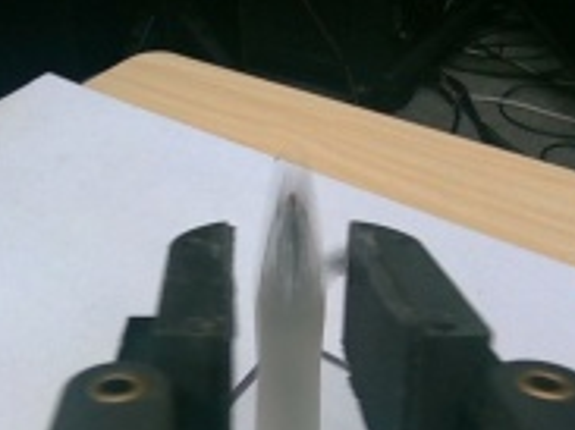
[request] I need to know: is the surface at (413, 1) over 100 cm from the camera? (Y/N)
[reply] Y
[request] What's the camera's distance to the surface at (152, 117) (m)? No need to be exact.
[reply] 0.42 m
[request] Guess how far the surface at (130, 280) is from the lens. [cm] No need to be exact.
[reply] 30 cm
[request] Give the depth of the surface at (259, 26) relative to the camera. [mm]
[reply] 1418 mm
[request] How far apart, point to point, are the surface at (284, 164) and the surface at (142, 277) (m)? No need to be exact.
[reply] 0.10 m
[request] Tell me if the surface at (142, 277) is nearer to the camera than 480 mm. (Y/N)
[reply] Y
